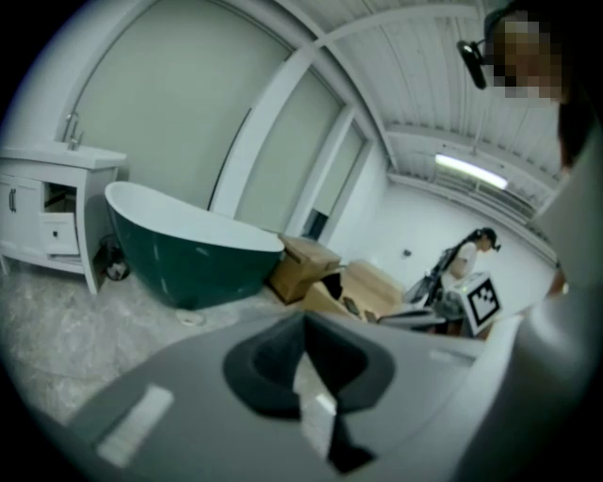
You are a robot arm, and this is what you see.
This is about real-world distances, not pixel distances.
The direct distance between the point at [203, 299] and the point at [321, 222] works out to 218.8cm.
From the viewpoint of this photo, the point at [387, 297] is 96.3cm away.
The estimated distance from the point at [358, 148] to the point at [295, 282] is 250.1cm.
Given the point at [350, 118] and the point at [358, 148], the farther one from the lens is the point at [358, 148].
The scene depth at the point at [209, 229] is 104.3cm.
